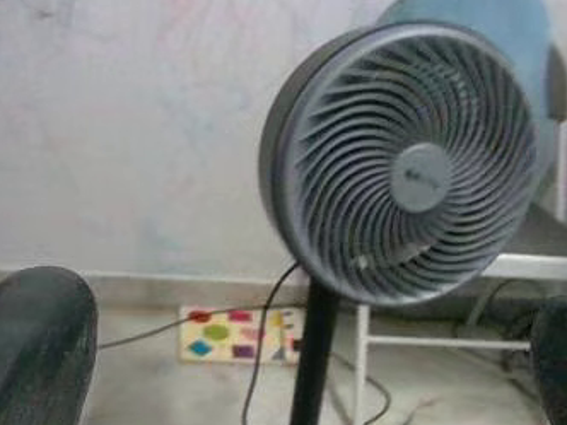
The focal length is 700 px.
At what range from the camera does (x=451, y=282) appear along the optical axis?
0.651 metres

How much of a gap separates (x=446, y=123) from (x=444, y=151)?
23 mm

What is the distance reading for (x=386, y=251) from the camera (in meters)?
0.631

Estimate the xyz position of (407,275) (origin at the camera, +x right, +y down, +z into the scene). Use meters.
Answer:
(0.114, 0.059, 0.641)

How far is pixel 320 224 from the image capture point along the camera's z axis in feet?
1.986

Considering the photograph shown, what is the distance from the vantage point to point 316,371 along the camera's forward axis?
79.2 centimetres

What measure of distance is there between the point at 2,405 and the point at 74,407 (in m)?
0.028

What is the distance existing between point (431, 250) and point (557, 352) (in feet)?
1.824

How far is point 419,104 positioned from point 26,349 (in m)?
0.557

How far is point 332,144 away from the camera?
58.3 centimetres

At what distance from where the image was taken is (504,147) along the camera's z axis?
0.635 meters

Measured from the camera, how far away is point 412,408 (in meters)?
1.300

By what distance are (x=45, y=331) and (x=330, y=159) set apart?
20.45 inches

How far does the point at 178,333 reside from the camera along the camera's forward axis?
1399 millimetres

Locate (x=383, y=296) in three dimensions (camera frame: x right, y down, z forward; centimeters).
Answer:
(9.1, 7.7, 63.5)

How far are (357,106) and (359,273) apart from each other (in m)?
0.150

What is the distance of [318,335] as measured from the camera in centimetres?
77.5

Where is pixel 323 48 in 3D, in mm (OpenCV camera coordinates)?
(34, -140, 610)
